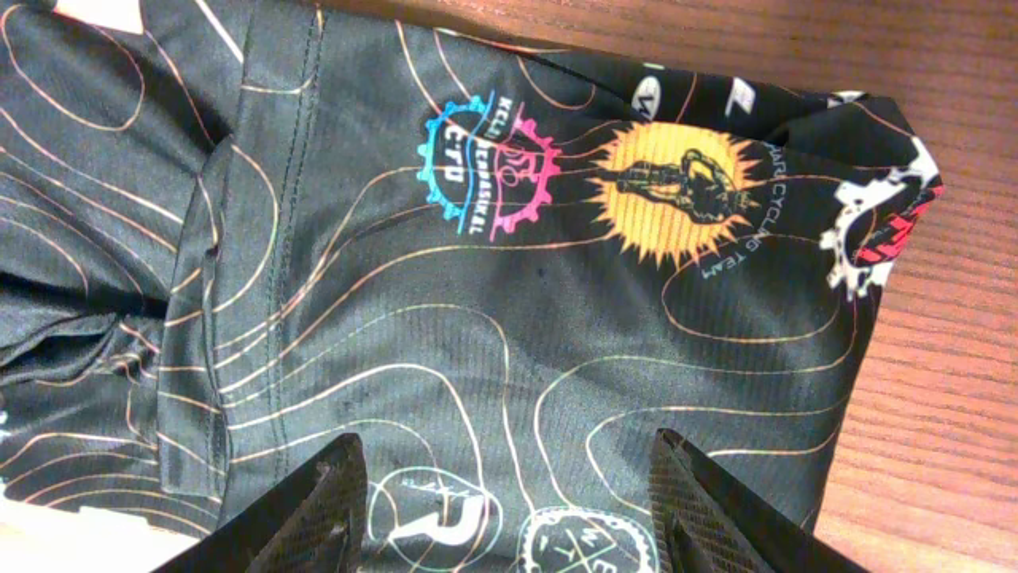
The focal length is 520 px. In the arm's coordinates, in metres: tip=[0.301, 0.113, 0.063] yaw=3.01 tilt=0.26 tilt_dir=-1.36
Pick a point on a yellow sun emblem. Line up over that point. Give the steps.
Yellow sun emblem: at (673, 182)
Spot straight below the gripper: (520, 380)
Gap right in the picture ≈ 0.036 m
Gap up in the picture ≈ 0.053 m
Picture right, in the arm's axes = (cos(yaw), sin(yaw)) = (cos(3.01), sin(3.01)) = (-0.991, 0.131)
Picture up, in the arm's axes = (-sin(yaw), cos(yaw)) = (-0.131, -0.991)
Move = gap right × picture right + gap up × picture up = 0.036 × (-0.991, 0.131) + 0.053 × (-0.131, -0.991) = (-0.043, -0.048) m
New position = tip + move = (0.301, 0.113) + (-0.043, -0.048) = (0.258, 0.065) m
Distance to move = √((-0.043)² + (-0.048)²) = 0.064 m
Lined up already (within 0.02 m)? 0.064 ≥ 0.02, so no
